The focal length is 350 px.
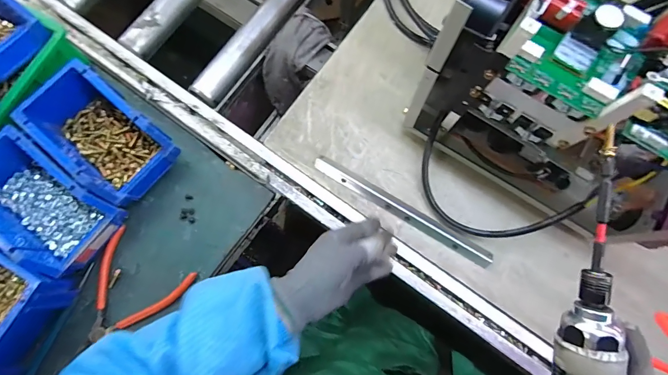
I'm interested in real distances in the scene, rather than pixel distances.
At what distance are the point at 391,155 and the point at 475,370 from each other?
1.115 feet

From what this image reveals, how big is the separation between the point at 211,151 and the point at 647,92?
17.47 inches

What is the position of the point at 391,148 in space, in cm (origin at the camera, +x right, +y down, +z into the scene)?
(8.0, -5.4, 48.7)

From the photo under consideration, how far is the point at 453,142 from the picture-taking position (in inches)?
18.54

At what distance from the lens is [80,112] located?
18.05 inches

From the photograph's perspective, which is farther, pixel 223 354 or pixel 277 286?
pixel 277 286

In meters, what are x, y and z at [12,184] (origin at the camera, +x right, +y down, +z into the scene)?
(-0.406, -0.004, 0.432)

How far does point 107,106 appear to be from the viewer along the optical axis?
453 mm

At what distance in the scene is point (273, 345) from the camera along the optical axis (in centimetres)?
31.1

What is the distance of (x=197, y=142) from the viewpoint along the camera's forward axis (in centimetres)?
46.6

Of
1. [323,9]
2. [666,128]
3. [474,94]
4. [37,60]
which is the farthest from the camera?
[323,9]

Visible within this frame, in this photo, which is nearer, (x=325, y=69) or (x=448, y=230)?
(x=448, y=230)

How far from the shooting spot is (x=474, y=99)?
377 millimetres

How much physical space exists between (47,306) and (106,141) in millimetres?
204

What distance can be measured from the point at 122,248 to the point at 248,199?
0.168 metres

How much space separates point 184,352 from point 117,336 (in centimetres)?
6.5

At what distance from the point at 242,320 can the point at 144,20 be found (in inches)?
19.85

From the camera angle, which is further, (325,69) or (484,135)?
(325,69)

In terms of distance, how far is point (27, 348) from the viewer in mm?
394

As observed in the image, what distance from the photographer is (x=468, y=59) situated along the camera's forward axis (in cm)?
31.8

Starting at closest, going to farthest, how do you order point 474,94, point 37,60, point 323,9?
1. point 474,94
2. point 37,60
3. point 323,9

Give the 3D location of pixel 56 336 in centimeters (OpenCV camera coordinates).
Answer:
(-33.0, 17.8, 40.9)

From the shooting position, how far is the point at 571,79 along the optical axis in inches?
11.63
